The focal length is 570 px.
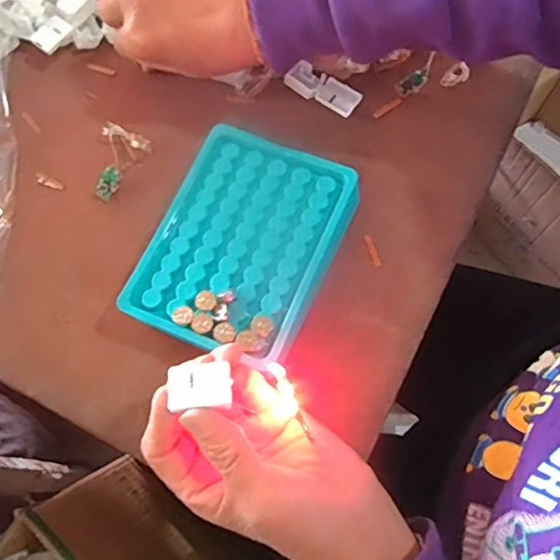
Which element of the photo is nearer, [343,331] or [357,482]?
[357,482]

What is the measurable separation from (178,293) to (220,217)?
5.2cm

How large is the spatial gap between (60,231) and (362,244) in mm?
198

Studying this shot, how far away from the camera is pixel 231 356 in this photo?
0.255 metres

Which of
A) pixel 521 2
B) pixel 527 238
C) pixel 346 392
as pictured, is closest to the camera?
pixel 521 2

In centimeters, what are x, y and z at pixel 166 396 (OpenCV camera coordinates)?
(-4.9, 5.0, 24.8)

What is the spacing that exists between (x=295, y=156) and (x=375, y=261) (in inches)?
3.21

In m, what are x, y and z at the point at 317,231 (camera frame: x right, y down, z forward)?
(0.022, -0.028, 0.331)

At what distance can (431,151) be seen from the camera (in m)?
0.380

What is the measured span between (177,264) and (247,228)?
0.150ft

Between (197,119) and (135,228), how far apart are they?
0.294 feet

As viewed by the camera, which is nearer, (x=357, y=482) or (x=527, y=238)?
(x=357, y=482)

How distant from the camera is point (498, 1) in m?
0.281

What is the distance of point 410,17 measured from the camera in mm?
294

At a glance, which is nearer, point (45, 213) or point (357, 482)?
point (357, 482)

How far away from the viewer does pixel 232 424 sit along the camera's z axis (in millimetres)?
256

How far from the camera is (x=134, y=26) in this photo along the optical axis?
1.106 feet

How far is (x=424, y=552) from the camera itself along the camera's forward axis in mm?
290

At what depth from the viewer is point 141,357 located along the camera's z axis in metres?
0.346

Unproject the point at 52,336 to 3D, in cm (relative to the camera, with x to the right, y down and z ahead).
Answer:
(-14.1, 3.5, 35.7)

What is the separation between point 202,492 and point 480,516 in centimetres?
17.8

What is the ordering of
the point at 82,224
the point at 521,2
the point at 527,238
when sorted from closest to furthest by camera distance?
the point at 521,2, the point at 82,224, the point at 527,238

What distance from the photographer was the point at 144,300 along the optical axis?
32.4cm
